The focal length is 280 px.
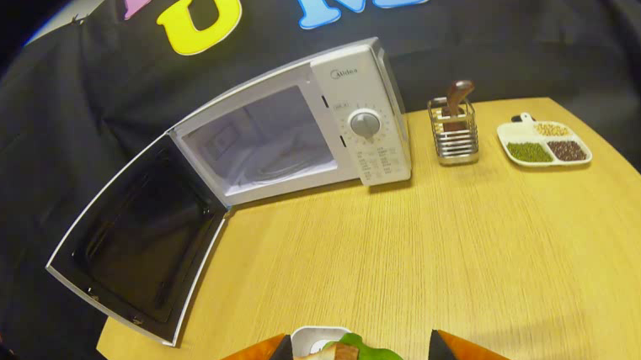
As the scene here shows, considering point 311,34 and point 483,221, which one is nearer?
point 483,221

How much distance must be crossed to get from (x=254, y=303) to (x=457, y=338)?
1.017 feet

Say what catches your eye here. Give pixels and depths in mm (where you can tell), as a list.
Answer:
- wire utensil holder [455,133]
- small white dish [315,335]: 250 mm
- microwave [357,120]: 359 mm

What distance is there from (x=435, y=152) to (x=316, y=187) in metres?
0.24

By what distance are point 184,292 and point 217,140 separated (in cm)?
33.9

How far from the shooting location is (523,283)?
0.653 ft

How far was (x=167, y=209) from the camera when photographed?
1.426 feet

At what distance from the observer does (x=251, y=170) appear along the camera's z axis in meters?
0.56

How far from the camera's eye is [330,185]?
507 millimetres

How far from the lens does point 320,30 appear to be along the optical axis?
2.043 ft

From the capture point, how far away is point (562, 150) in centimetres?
30.8

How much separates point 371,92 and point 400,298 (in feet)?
0.95

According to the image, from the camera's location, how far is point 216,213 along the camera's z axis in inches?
21.91

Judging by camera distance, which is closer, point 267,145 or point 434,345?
point 434,345

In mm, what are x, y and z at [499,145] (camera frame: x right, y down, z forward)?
(312, -84, 404)

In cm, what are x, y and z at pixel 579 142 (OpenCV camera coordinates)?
(42.8, -10.4, 30.1)

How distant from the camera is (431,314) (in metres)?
0.22

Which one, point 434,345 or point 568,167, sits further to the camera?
point 568,167
